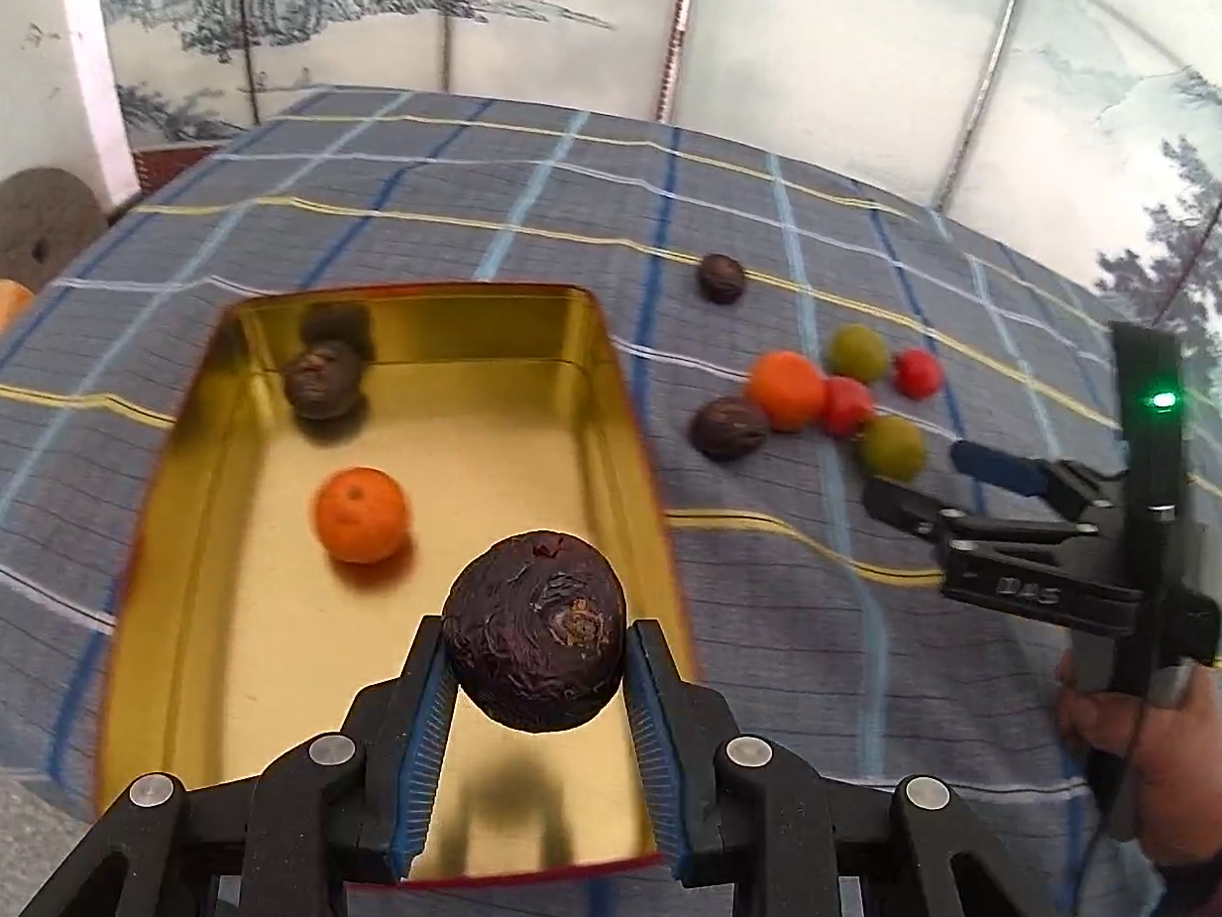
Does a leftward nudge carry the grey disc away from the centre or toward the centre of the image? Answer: Away from the centre
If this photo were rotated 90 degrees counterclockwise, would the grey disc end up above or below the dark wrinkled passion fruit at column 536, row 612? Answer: Below
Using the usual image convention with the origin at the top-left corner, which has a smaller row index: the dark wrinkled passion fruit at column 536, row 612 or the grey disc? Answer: The grey disc
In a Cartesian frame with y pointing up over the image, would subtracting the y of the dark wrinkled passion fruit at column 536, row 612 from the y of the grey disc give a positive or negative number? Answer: Positive
